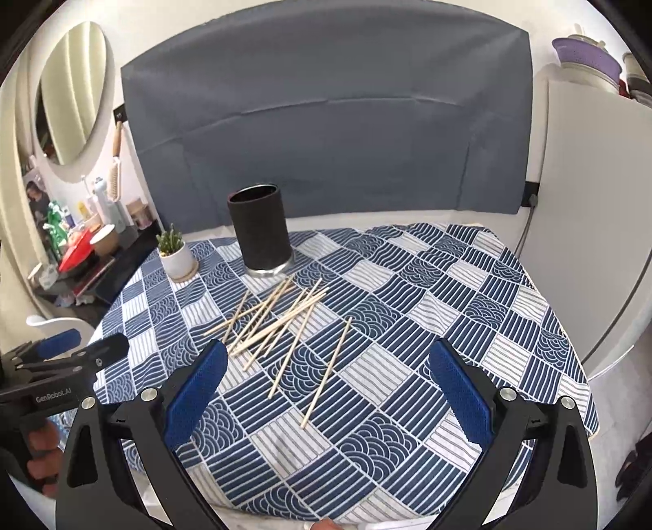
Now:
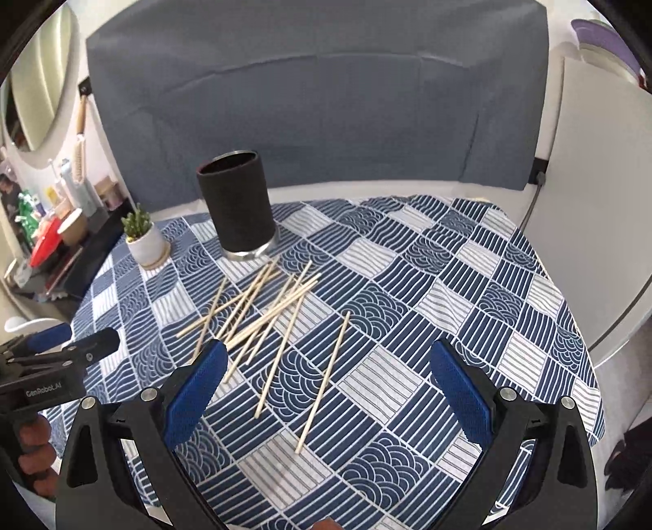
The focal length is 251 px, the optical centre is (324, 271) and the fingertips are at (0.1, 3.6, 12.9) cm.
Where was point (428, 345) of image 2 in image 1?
[417, 344]
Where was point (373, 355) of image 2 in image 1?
[369, 350]
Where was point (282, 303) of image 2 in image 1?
[295, 310]
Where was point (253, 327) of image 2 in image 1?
[270, 328]
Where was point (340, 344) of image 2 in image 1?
[342, 342]
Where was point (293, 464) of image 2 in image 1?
[298, 438]
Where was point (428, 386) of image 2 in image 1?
[416, 376]
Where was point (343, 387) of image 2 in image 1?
[344, 375]
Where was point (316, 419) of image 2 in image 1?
[319, 400]
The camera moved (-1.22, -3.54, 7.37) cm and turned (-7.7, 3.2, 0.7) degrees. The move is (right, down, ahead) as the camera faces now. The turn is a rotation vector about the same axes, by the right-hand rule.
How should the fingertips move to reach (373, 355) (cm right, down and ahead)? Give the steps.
Same point in image 1: (369, 350)
Lens distortion: small
Corrected for the turn = (369, 350) rotated by (7.7, -3.2, -0.7) degrees = (354, 313)
Shift in y = 313 - 355 = -42 px
Pixels from centre = 313 - 271 = 42 px
Depth = (focal length * move down - pixels from centre * move ahead) / shift = (251 * (-3.54) - 42 * 7.37) / (-42) = (-888.54 - 309.54) / (-42) = -1198.08 / (-42) = 28.5 cm
Right of the camera: about 5.8 cm
Down from the camera: about 10.0 cm
Offset = (right, down, depth) - fingertips = (5.8, 10.0, 28.5) - (0.1, 3.6, 12.9) = (5.7, 6.4, 15.6) cm
Is that point where the fingertips would close? no
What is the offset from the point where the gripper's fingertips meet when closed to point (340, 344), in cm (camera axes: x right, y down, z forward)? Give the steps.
Same point in image 1: (342, 342)
Lens distortion: small
Corrected for the turn = (342, 342) rotated by (7.7, -3.2, -0.7) degrees = (328, 306)
Shift in y = 306 - 344 = -38 px
Pixels from centre = 306 - 271 = 35 px
Depth = (focal length * move down - pixels from centre * move ahead) / shift = (251 * (-3.54) - 35 * 7.37) / (-38) = (-888.54 - 257.95) / (-38) = -1146.49 / (-38) = 30.2 cm
Right of the camera: about 1.9 cm
Down from the camera: about 9.1 cm
Offset = (right, down, depth) - fingertips = (1.9, 9.1, 30.2) - (0.1, 3.6, 12.9) = (1.8, 5.5, 17.3) cm
Is that point where the fingertips would close? no
